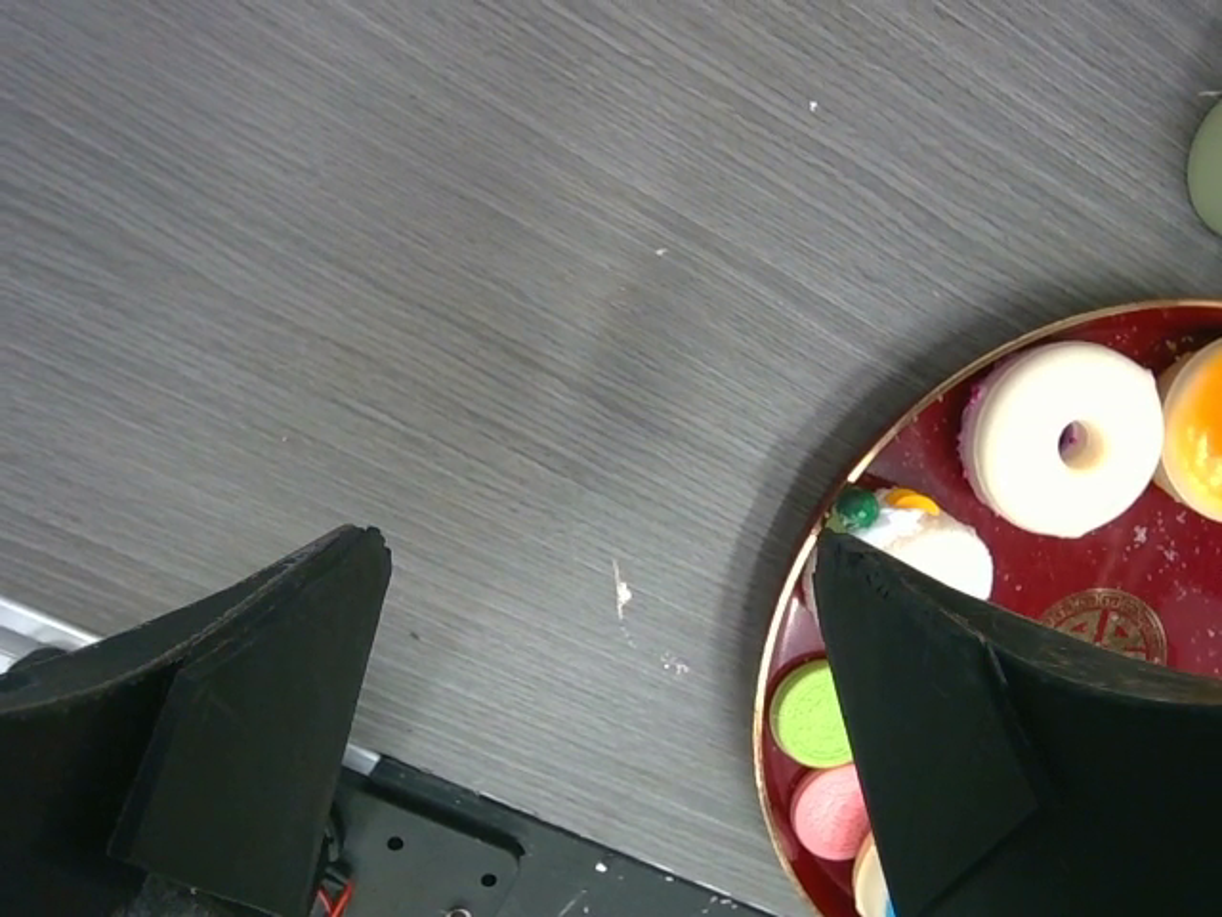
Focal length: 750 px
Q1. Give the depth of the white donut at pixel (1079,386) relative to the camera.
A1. 0.254 m.

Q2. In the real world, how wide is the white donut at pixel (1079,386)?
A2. 0.068 m.

